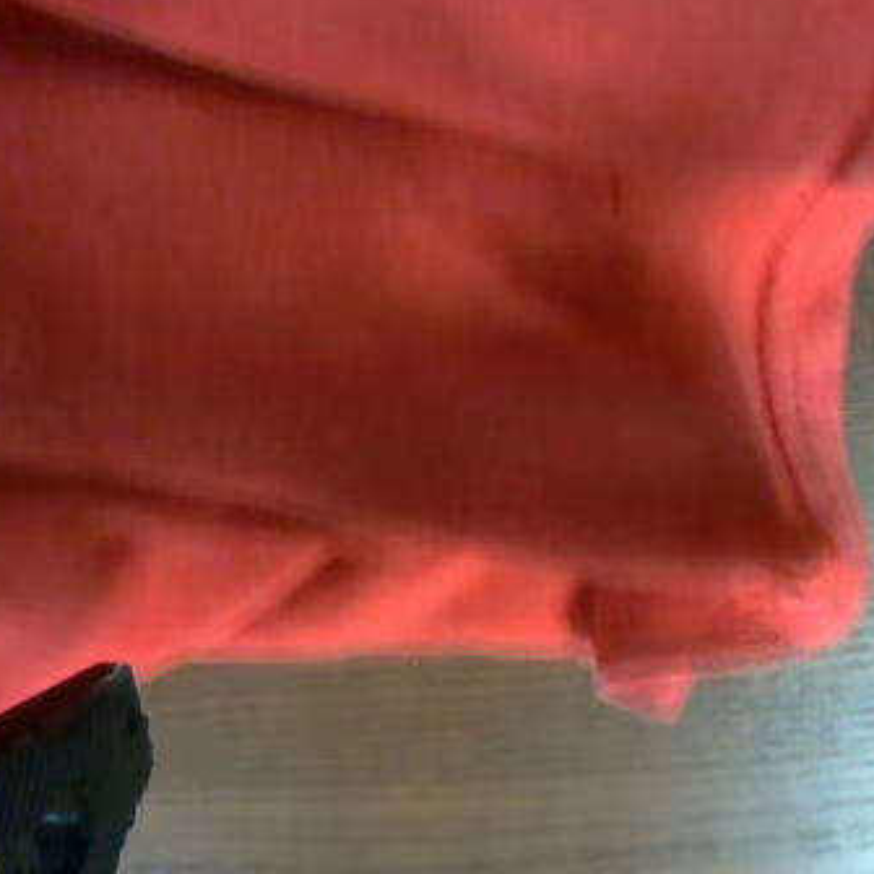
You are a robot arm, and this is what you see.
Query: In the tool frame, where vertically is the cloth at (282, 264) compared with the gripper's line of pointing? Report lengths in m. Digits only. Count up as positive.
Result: 0.03
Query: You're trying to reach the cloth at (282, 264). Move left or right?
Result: left
